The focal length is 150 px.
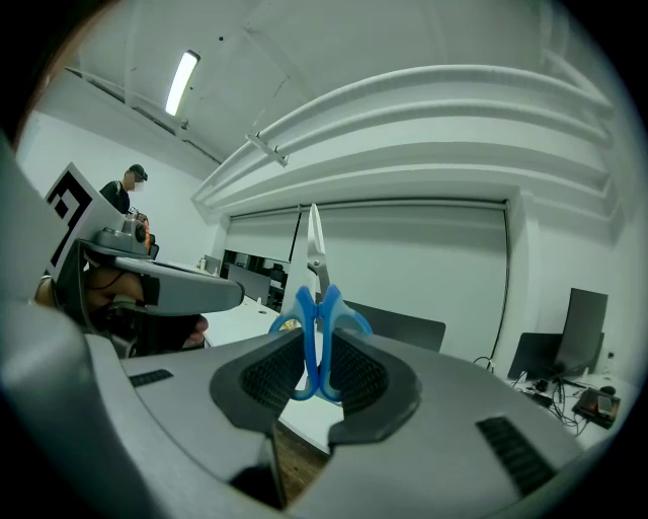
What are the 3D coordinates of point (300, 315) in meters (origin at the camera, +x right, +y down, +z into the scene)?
(-0.016, 0.042, 0.102)

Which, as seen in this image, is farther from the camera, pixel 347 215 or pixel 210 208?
pixel 210 208

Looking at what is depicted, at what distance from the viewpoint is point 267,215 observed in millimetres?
1940

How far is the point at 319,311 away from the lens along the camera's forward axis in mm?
103

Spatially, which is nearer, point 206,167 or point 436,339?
point 436,339

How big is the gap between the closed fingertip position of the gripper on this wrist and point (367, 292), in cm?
105.9

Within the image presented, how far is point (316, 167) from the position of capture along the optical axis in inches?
49.29

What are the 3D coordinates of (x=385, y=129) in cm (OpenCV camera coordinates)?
(46.5, -95.3, 90.2)

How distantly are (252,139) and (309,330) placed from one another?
53.90 inches

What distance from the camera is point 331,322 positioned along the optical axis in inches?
3.90

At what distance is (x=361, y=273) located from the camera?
1139 mm

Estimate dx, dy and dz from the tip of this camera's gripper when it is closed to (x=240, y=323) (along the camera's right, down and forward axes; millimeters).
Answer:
(-470, 337, 669)

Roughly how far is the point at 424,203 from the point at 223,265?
2945 millimetres

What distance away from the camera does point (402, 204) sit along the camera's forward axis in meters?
1.05

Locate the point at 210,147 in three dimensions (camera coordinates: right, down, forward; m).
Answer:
(-2.551, -2.456, 2.533)

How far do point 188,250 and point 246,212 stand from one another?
1.57m

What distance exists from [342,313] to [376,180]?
3.642 ft

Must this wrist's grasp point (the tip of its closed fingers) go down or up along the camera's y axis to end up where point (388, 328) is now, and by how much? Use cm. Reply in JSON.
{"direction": "down", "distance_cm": 32.3}

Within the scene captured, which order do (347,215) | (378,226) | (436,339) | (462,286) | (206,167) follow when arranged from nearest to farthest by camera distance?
(436,339), (462,286), (378,226), (347,215), (206,167)

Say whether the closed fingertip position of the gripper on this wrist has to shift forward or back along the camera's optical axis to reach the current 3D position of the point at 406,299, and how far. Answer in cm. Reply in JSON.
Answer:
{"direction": "forward", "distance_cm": 82.6}

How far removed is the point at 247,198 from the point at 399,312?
2.32 m

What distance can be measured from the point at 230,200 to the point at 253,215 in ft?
2.04

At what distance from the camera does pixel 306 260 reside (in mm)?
1446

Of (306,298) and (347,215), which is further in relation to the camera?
(347,215)

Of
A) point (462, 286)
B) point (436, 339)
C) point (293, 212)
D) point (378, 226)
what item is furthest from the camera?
point (293, 212)

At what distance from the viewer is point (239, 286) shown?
122 millimetres

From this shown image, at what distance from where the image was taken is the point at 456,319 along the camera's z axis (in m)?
0.73
